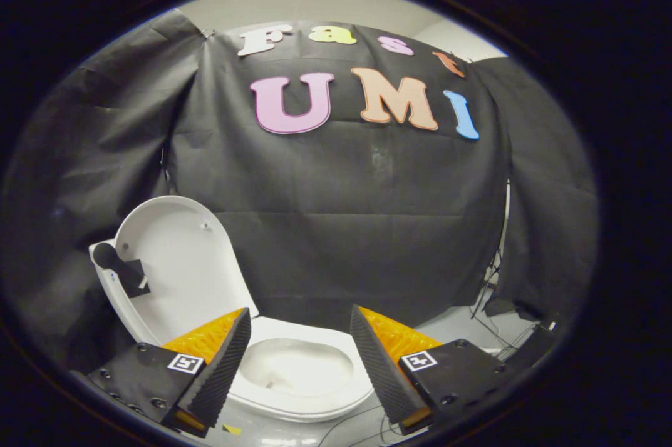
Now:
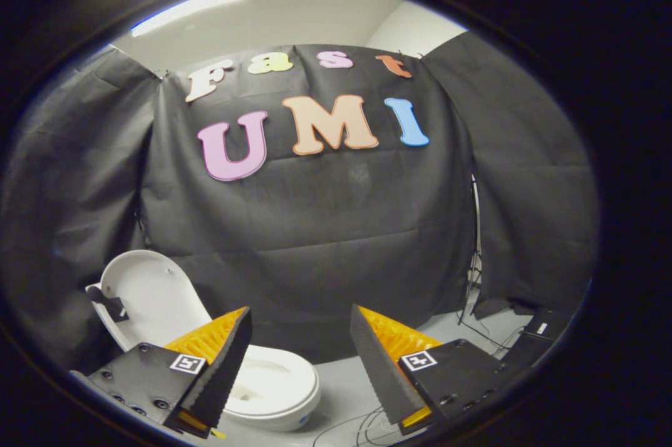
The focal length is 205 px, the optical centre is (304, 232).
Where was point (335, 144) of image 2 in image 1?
[400, 119]
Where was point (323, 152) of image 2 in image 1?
[388, 123]
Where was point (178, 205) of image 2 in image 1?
[216, 155]
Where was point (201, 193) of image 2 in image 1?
[247, 143]
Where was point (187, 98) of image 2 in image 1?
[240, 52]
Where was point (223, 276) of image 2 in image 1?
[257, 238]
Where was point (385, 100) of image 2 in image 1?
[444, 91]
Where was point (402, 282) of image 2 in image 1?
[438, 266]
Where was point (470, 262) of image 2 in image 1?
[492, 259]
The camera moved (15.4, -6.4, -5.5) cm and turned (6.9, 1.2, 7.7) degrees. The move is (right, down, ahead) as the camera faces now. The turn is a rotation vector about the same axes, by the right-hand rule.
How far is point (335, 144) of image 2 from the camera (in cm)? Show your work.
Match in image 1: (400, 119)
Lens distortion: too large to triangulate
Depth ≈ 67.5 cm
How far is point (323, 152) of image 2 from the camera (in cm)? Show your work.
Match in image 1: (388, 123)
Lens distortion: too large to triangulate
Depth ≈ 68.8 cm
